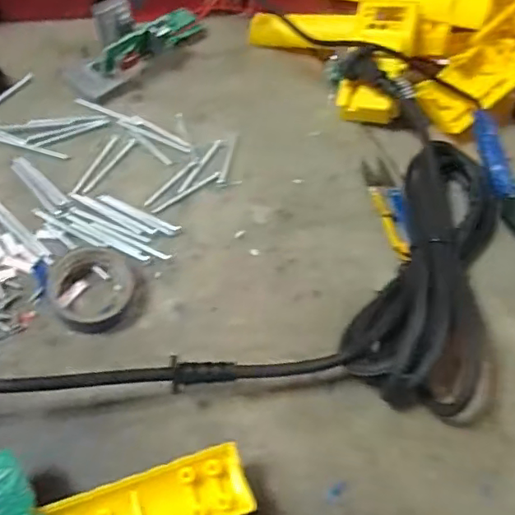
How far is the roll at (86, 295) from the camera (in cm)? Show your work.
Edge pixels: (45, 289), (137, 289)
Physical span ≈ 5.9 cm
Span in pixels = 137 − 45 = 92 px
Focal length ≈ 550 px
Distance = focal length × physical span ÷ span in pixels = 550 × 5.9 ÷ 92 = 35.3 cm
